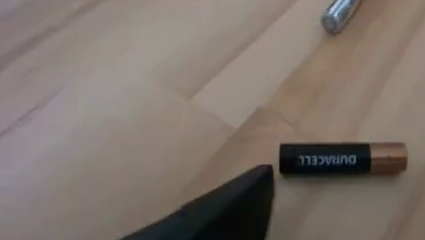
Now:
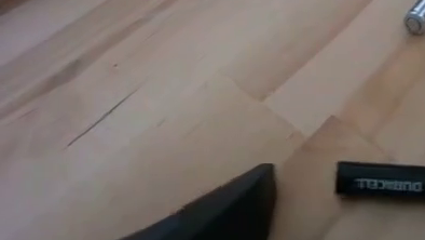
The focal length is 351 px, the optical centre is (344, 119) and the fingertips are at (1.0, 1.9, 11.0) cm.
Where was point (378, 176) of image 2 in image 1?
[317, 154]
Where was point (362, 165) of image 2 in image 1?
[301, 146]
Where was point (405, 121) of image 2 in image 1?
[327, 107]
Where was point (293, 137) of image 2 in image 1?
[223, 129]
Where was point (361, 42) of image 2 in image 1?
[283, 41]
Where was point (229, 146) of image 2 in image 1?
[159, 142]
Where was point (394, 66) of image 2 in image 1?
[314, 61]
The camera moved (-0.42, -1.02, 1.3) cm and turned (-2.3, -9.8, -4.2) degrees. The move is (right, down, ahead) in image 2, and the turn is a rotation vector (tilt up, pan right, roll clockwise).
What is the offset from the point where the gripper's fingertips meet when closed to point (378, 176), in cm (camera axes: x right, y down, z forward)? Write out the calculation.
Same point in image 1: (317, 154)
Lens distortion: small
Corrected for the turn = (317, 154) rotated by (2.3, 9.8, 4.2) degrees = (375, 140)
Shift in y = 140 - 176 = -36 px
Pixels from centre = 140 - 119 = 21 px
Depth = (focal length · move down - pixels from centre · move ahead) / shift = (351 · (-1.02) - 21 · 1.3) / (-36) = (-358.02 - 27.3) / (-36) = -385.32 / (-36) = 10.7 cm
Right of the camera = (x - centre x) · depth / focal length = (378 - 344) · 10.7 / 351 = 1.0 cm
Down from the camera = (y - centre y) · depth / focal length = (176 - 119) · 10.7 / 351 = 1.7 cm
From the fingertips = (right, down, depth) - fingertips = (1.0, 1.7, 10.7) - (1.0, 1.9, 11.0) = (0.0, -0.2, -0.3) cm
If I closed now, would that point be between the fingertips? yes
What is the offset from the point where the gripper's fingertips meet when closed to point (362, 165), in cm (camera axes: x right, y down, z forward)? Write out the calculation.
Same point in image 1: (301, 146)
Lens distortion: small
Corrected for the turn = (301, 146) rotated by (2.3, 9.8, 4.2) degrees = (360, 131)
Shift in y = 131 - 165 = -34 px
Pixels from centre = 131 - 119 = 12 px
Depth = (focal length · move down - pixels from centre · move ahead) / shift = (351 · (-1.02) - 12 · 1.3) / (-34) = (-358.02 - 15.6) / (-34) = -373.62 / (-34) = 11.0 cm
Right of the camera = (x - centre x) · depth / focal length = (362 - 344) · 11.0 / 351 = 0.6 cm
Down from the camera = (y - centre y) · depth / focal length = (165 - 119) · 11.0 / 351 = 1.4 cm
From the fingertips = (right, down, depth) - fingertips = (0.6, 1.4, 11.0) - (1.0, 1.9, 11.0) = (-0.4, -0.5, 0.0) cm
If I closed now, would that point be between the fingertips? yes
